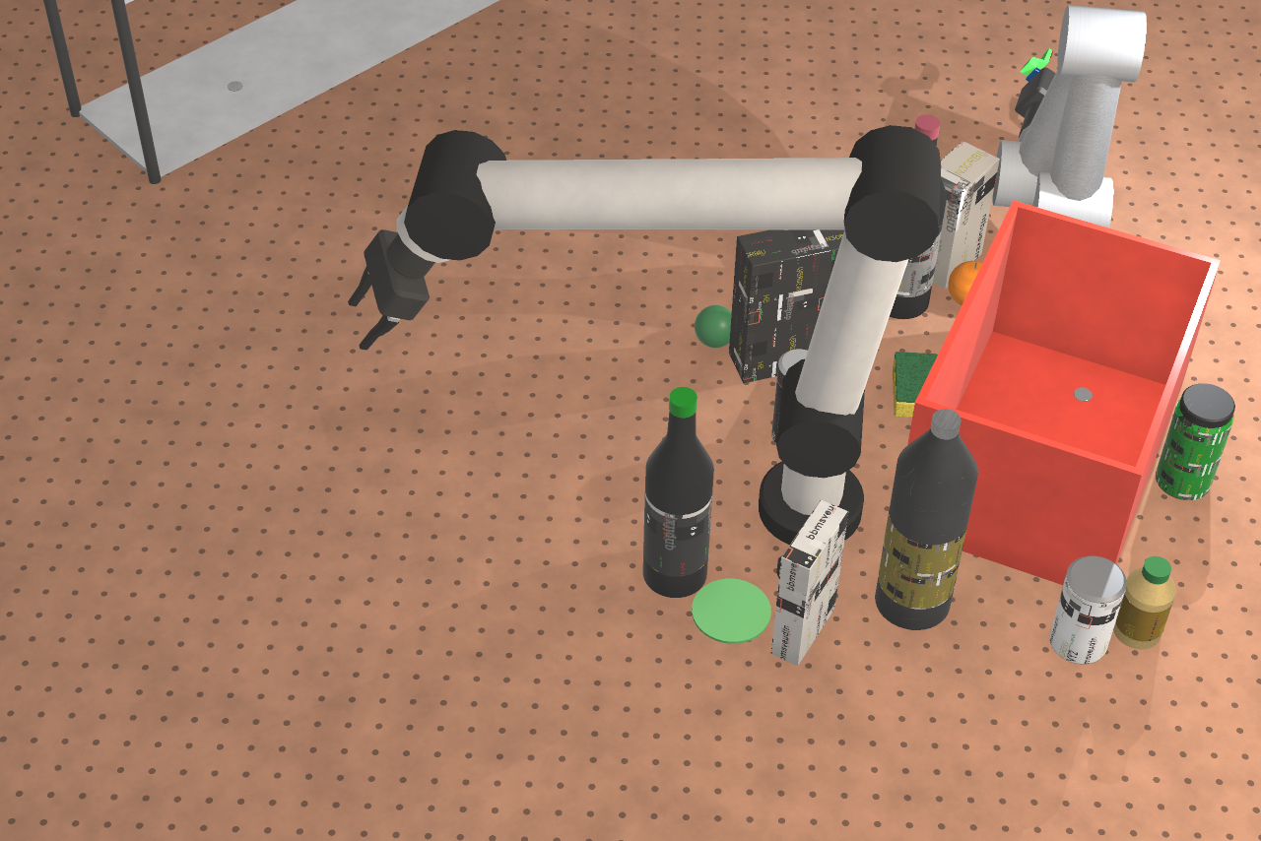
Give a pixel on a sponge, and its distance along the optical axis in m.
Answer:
(909,379), 2.557 m

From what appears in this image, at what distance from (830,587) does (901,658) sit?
117 millimetres

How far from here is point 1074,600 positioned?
222.9 centimetres

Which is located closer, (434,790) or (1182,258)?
(434,790)

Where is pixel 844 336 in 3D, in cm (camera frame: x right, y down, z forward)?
(23.1, -9.1, 217.9)

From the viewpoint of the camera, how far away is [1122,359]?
102.39 inches

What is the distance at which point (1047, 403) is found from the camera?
2.57m

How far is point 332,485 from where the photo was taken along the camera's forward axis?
97.15 inches

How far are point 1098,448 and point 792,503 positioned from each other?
41.6 cm

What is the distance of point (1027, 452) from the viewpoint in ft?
7.39

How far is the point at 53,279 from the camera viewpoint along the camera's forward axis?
8.890 feet

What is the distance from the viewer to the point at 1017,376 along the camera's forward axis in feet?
8.55

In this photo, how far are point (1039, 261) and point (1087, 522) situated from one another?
1.338ft

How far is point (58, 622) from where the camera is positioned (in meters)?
2.32

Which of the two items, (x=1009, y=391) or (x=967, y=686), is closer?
(x=967, y=686)

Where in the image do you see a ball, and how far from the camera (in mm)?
(713, 326), 2598 mm

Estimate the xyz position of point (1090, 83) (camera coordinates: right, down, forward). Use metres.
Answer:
(0.564, -0.414, 2.484)

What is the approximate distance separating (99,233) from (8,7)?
568mm
